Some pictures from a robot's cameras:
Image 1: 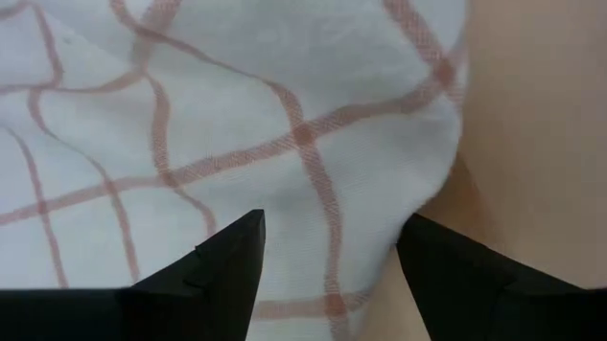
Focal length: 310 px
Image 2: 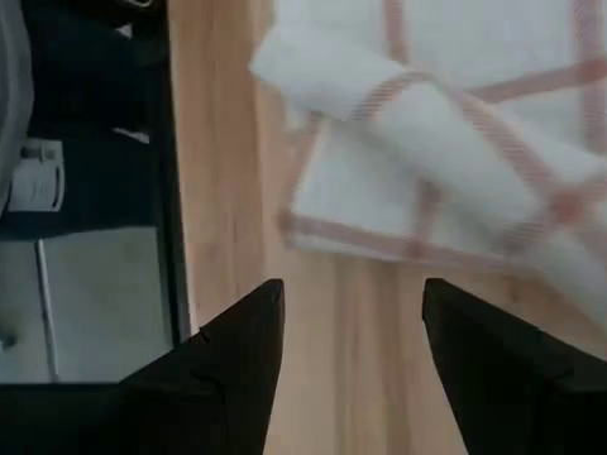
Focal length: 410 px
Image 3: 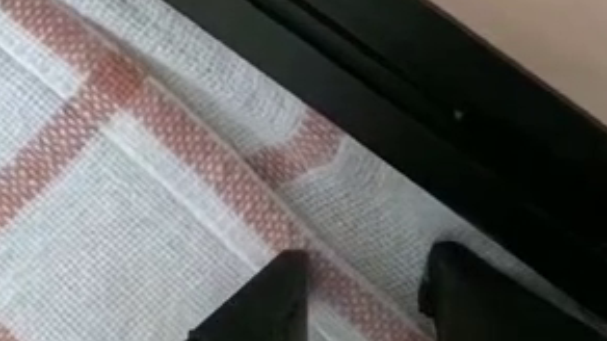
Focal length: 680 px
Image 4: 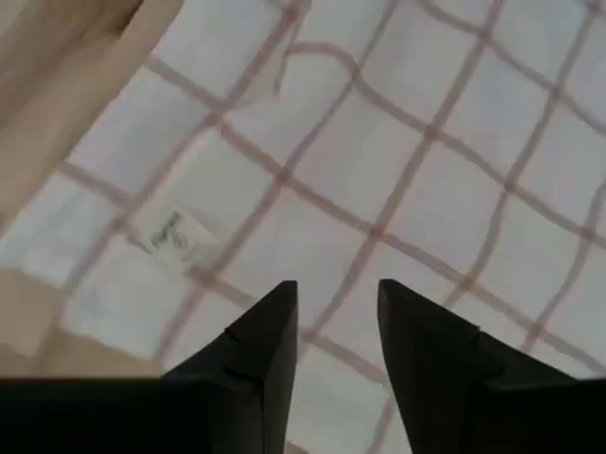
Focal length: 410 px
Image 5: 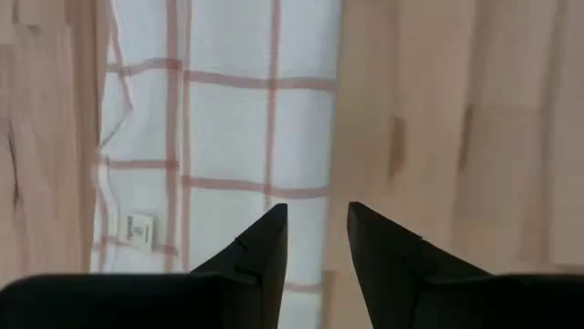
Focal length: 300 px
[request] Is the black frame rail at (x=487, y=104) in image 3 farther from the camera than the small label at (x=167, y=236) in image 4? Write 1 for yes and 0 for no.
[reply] 0
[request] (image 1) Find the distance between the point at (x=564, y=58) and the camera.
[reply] 0.097m.
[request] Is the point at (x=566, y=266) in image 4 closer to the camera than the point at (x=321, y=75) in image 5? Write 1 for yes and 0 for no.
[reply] 0
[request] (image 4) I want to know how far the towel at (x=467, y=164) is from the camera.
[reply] 0.239m.
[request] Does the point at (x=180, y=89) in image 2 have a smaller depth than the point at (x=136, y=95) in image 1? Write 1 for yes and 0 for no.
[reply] 0
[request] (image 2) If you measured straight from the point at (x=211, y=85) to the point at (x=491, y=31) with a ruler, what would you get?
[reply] 0.121m.
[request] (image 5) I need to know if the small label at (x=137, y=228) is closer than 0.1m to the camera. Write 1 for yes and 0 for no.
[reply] 0
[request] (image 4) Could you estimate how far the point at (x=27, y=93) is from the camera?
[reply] 0.196m.
